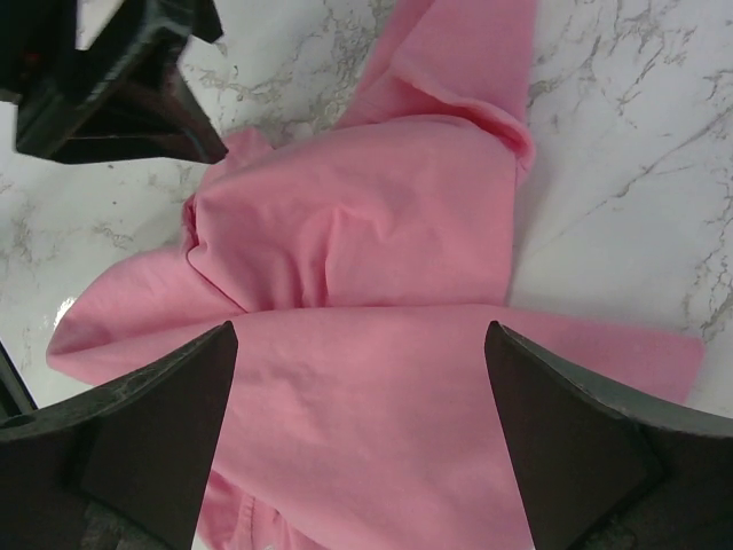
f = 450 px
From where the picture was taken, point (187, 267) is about two hundred forty-nine millimetres away.
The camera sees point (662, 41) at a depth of two hundred twenty-nine millimetres.
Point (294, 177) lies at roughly two hundred thirty-seven millimetres from the camera.
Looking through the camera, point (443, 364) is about two hundred thirty-seven millimetres away.
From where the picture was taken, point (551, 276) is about two hundred forty-eight millimetres away.
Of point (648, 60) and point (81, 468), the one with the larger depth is point (648, 60).
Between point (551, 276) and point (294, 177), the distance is one hundred fifty millimetres.
